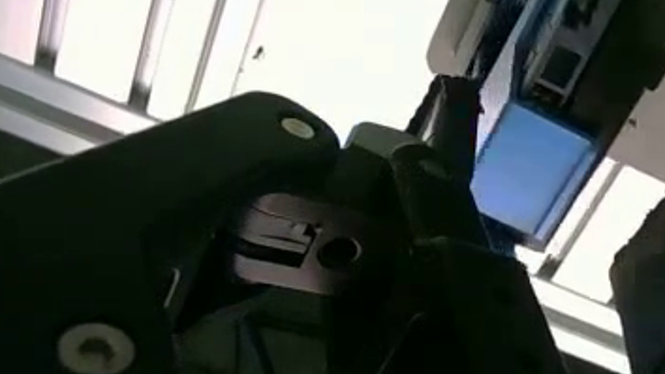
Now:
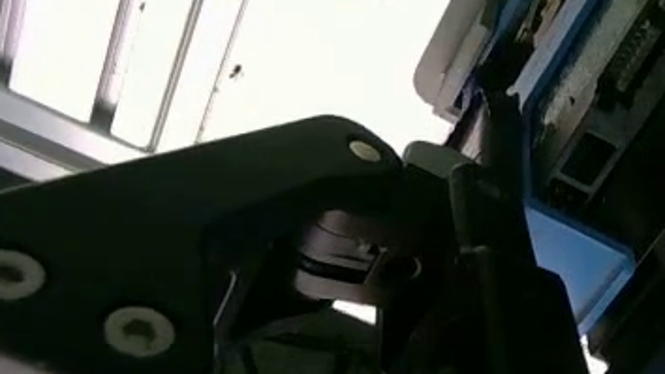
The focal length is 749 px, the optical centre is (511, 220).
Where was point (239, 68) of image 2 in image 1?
[261, 50]
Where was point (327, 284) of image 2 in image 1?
moved
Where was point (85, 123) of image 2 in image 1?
[123, 104]
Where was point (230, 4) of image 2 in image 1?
out of view
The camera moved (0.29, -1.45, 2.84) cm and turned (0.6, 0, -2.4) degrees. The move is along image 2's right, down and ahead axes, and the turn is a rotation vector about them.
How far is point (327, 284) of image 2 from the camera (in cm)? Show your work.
Same point in image 1: it moved, so can't triangulate
Estimated depth ≈ 10.5 cm
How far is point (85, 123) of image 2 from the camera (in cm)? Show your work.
Same point in image 1: (123, 104)
Lens distortion: small
Corrected for the turn = (123, 104) rotated by (-0.6, 0, 2.4) degrees = (129, 96)
Shift in x = 129 − 85 = 44 px
Pixels from centre = 129 − 511 = -382 px
Depth = (focal length × move right − pixels from centre × move ahead) / shift = (749 × 0.29 − (-382) × 2.84) / 44 = (217.21 − (-1084.88)) / 44 = 1302.09 / 44 = 29.6 cm
